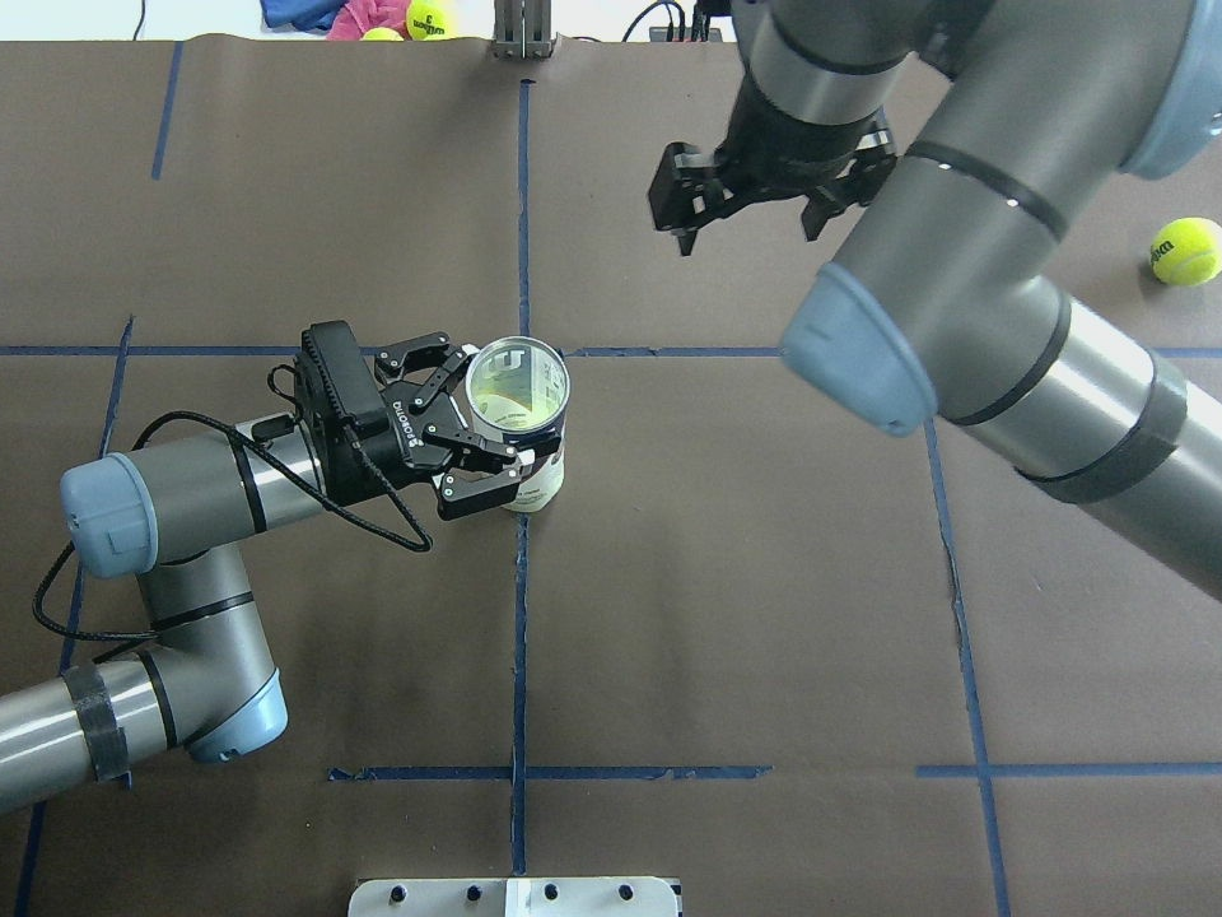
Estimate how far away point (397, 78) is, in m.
1.024
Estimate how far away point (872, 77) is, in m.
0.429
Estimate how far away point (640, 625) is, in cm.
79.8
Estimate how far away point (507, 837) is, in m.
0.737
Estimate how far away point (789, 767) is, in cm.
76.0
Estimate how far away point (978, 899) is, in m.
0.724
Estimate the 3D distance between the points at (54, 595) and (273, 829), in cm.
29.6
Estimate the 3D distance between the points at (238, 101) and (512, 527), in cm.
59.1
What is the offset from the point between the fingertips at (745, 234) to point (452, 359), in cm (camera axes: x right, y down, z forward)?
-21.4, 8.5, 3.6
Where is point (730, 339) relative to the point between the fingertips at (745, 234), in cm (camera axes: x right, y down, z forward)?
4.4, 4.0, 26.3
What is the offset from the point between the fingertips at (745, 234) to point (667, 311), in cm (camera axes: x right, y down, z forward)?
-1.7, 1.0, 27.5
